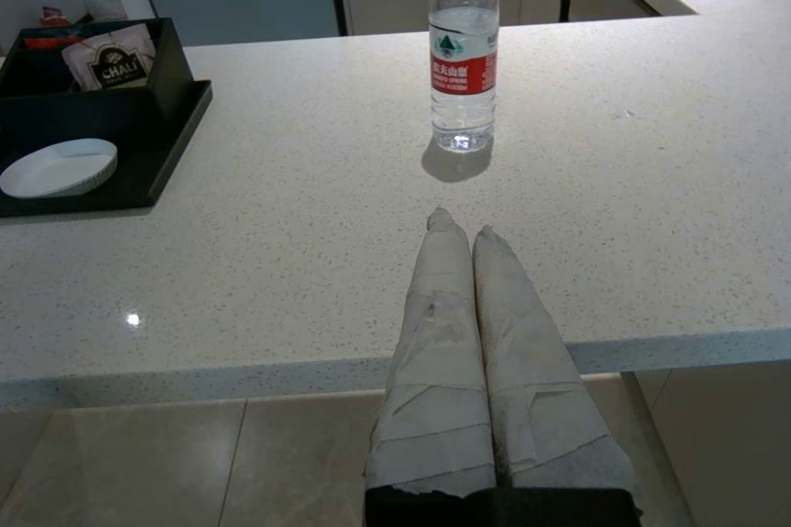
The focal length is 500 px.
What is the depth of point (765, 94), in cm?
55.7
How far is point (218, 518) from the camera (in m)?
1.115
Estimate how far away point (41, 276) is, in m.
0.392
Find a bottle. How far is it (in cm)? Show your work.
Location: (471, 93)
Edge pixels: (431, 76), (495, 76)
Size in the image = 495 - 431 = 64 px
Actual size ≈ 5.7 cm
Distance = focal length · actual size / size in the image = 500 · 5.7 / 64 = 44.5 cm
